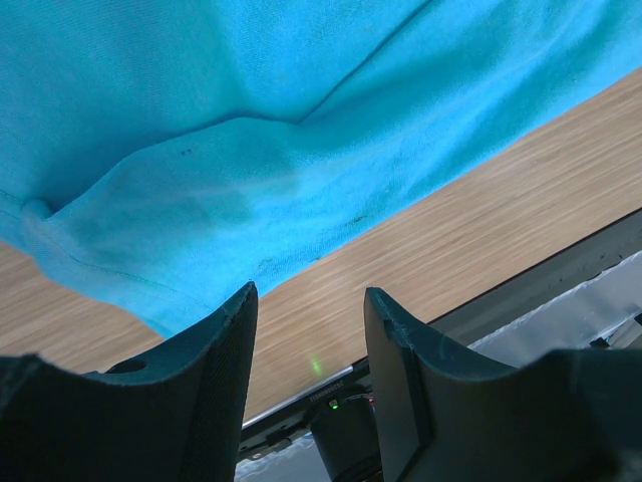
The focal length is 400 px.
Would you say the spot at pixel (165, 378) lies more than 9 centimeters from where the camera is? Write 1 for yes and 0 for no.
0
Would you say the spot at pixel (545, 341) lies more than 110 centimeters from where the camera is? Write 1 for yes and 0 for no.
0
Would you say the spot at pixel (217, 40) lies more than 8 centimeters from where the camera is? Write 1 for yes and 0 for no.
1
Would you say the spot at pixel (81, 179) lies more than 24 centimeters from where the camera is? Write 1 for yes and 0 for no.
0
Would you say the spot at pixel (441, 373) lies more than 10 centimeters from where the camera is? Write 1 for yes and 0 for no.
0
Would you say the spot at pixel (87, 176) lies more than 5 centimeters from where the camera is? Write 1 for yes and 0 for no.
1
